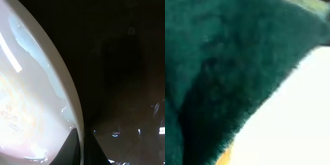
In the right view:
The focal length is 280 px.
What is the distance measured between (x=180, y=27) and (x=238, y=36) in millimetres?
20

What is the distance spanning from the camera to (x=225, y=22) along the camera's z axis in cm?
9.4

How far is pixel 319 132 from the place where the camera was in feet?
0.840

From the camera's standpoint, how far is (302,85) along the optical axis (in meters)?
0.248

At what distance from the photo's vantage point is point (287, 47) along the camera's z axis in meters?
0.091

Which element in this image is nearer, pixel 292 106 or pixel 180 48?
pixel 180 48

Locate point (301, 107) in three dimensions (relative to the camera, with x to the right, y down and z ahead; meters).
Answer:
(0.042, 0.020, 0.249)

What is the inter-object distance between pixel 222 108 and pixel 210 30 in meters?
0.026

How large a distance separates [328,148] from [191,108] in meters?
0.192

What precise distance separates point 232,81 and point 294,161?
0.172m

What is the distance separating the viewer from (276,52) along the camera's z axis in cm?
9.1

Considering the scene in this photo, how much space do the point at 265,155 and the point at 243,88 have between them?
0.512 feet

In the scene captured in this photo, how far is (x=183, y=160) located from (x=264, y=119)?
0.500ft

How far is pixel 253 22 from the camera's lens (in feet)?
0.305

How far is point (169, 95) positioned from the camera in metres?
0.093

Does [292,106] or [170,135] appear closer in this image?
[170,135]

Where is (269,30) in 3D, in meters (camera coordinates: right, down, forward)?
(0.006, -0.016, 0.092)

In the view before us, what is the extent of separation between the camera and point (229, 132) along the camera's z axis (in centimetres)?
9.1

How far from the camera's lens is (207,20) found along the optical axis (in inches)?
3.71

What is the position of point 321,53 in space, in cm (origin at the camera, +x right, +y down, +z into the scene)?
(5.8, -2.3, 25.0)
